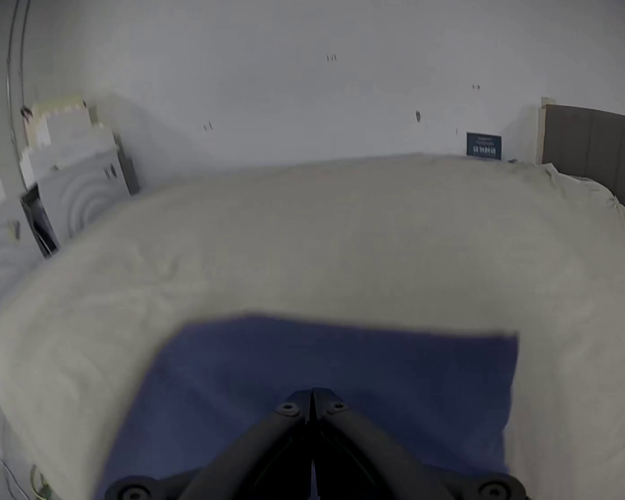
Operator: How far into the scene is the point at column 228, row 266, counting from the camera (inches)? Leave out the unit.
Robot: 13
Operator: How far away does the point at column 352, row 106 sit from the point where this was shot (inches)? Leave out the unit.
Robot: 39
Operator: Of the two, the point at column 390, row 369 and the point at column 256, row 297, which is closest to the camera?
Robot: point at column 390, row 369
Operator: I want to know how far the point at column 234, row 397 is from the camera. Measure in inches. Leave out the unit.
Robot: 7
Operator: Which one is closer to the lens, the point at column 214, row 85 or the point at column 330, row 295, in this image?
Robot: point at column 330, row 295
Operator: Now find how far the point at column 234, row 397 is from the point at column 352, row 106. Measure in inches. Leave out the unit.
Robot: 44
